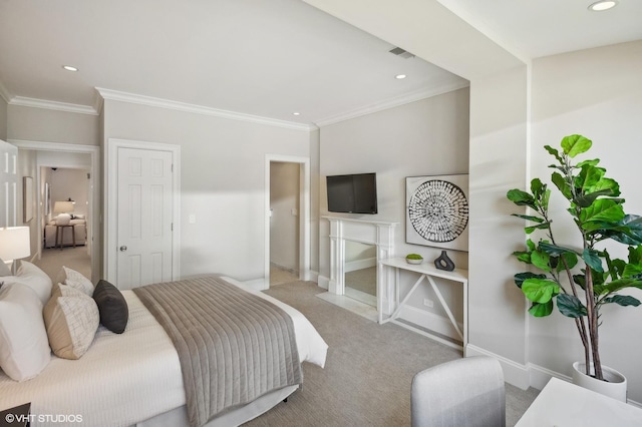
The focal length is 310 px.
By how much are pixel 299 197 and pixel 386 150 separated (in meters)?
2.20

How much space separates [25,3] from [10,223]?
2.45 m

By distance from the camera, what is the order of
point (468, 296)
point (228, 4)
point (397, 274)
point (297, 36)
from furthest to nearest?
point (397, 274), point (468, 296), point (297, 36), point (228, 4)

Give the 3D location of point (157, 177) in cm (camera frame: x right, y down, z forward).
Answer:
(-210, -46, 405)

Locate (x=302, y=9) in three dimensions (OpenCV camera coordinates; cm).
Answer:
(-12, -134, 207)

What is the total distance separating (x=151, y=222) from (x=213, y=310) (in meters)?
2.19

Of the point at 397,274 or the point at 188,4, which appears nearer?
the point at 188,4

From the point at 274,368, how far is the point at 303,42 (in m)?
2.46

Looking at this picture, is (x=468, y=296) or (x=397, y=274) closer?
(x=468, y=296)

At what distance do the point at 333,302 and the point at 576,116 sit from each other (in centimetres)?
338

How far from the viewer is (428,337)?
3.41 metres

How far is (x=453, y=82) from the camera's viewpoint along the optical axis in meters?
3.25

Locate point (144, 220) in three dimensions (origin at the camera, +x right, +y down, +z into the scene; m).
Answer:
(-2.22, 0.08, 3.96)

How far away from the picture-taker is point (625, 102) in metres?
2.16

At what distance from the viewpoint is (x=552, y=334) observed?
2.50 metres

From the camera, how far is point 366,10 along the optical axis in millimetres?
1729

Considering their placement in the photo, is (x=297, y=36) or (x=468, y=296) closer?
(x=297, y=36)

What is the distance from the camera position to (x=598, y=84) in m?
2.27

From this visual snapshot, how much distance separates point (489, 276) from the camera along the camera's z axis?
2727 mm

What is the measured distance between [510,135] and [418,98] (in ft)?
4.48

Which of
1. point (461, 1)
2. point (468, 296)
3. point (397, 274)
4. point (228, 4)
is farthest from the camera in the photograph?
point (397, 274)

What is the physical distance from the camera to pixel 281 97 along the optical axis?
390 cm

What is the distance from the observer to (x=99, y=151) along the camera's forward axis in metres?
4.28
